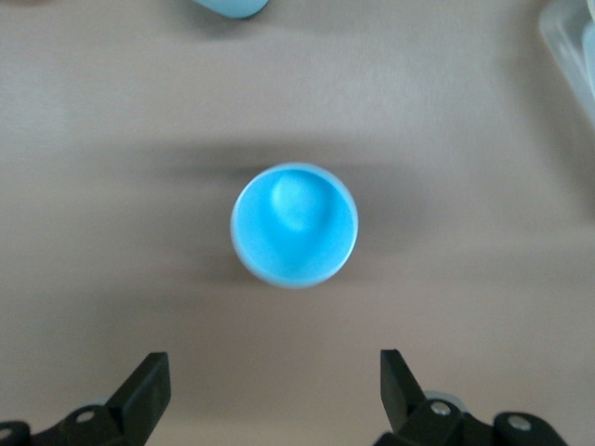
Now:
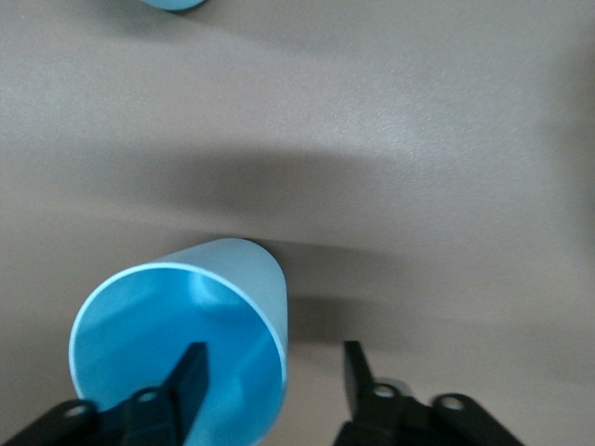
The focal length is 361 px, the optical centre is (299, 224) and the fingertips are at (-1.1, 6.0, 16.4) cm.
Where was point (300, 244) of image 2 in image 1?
[346, 165]
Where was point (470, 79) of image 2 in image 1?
[444, 36]
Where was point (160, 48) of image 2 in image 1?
[233, 44]
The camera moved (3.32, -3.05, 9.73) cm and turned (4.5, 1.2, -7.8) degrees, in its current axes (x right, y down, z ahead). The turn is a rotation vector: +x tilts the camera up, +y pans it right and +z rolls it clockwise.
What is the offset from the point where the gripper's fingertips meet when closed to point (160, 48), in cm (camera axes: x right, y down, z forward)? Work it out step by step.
Match in image 1: (233, 44)
Lens distortion: small
With the camera's turn undone = (233, 44) rotated by (-4.5, -1.2, 7.8) degrees = (250, 70)
Shift in x = 250 - 160 = 90 px
Pixels from centre = 250 - 299 = -49 px
Depth = (focal length × move right - pixels from centre × move ahead) / shift = (361 × 3.32 - (-49) × 9.73) / 90 = (1198.52 - (-476.77)) / 90 = 1675.29 / 90 = 18.6 cm
Right of the camera = (x - centre x) × depth / focal length = (160 - 299) × 18.6 / 361 = -7.2 cm
Down from the camera = (y - centre y) × depth / focal length = (48 - 224) × 18.6 / 361 = -9.1 cm
From the fingertips = (right, down, depth) - fingertips = (-7.2, -9.1, 18.6) - (-1.1, 6.0, 16.4) = (-6.1, -15.1, 2.2) cm
Between the fingers? no
